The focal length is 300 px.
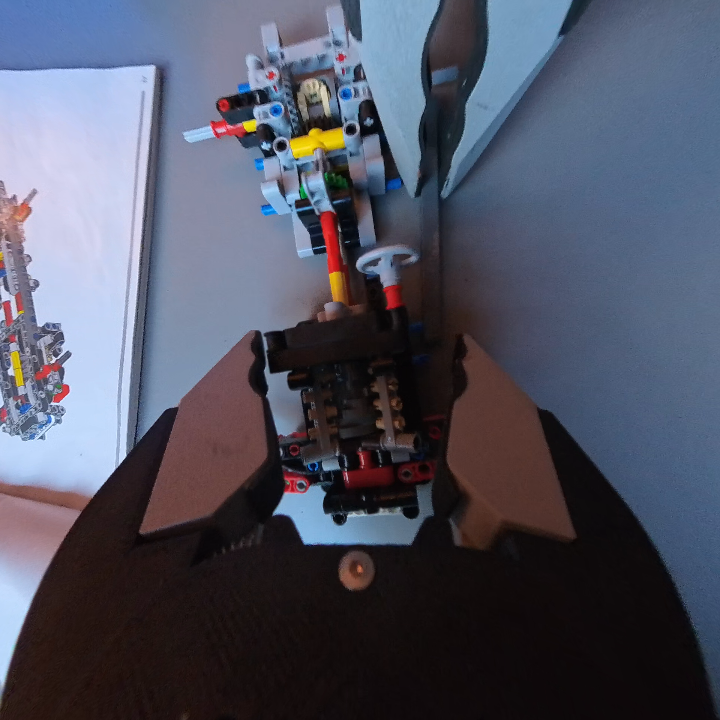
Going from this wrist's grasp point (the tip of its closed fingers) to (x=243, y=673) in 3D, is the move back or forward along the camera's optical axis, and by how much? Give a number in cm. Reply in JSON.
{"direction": "back", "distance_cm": 11.2}

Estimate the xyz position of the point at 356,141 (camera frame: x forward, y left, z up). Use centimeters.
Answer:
(13.2, 0.2, 9.6)

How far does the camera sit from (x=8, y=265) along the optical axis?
186mm

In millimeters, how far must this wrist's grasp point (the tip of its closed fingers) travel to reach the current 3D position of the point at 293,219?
72

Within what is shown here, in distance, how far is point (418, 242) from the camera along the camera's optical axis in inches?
6.08

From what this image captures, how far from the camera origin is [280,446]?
13.8 cm

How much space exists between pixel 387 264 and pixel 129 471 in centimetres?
10.1

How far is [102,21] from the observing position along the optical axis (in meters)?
0.175

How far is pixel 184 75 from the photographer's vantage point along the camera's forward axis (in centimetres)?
16.9

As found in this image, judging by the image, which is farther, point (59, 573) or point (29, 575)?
point (29, 575)

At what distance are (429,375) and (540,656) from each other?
0.119m

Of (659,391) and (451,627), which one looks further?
(659,391)

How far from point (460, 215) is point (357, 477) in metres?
0.134

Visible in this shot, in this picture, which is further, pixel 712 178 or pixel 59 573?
pixel 712 178

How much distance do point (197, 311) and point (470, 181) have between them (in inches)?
6.38

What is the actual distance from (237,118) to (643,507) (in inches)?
10.42

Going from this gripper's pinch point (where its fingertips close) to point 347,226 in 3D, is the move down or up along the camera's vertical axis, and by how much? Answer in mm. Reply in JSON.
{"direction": "up", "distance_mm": 49}

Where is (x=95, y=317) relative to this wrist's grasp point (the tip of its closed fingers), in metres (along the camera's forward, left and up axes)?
(0.025, 0.155, 0.010)

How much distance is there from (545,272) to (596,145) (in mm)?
62

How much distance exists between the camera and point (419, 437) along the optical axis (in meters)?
0.122

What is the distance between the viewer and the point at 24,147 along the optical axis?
0.596 ft

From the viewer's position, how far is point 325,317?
0.133 m

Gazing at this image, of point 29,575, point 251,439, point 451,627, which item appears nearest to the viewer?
point 451,627

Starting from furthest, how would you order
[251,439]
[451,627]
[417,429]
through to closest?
[417,429] → [251,439] → [451,627]

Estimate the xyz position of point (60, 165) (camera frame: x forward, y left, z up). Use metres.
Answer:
(0.179, 0.177, 0.115)

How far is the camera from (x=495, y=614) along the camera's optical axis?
45mm

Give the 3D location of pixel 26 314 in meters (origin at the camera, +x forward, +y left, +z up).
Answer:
(0.184, 0.204, 0.028)
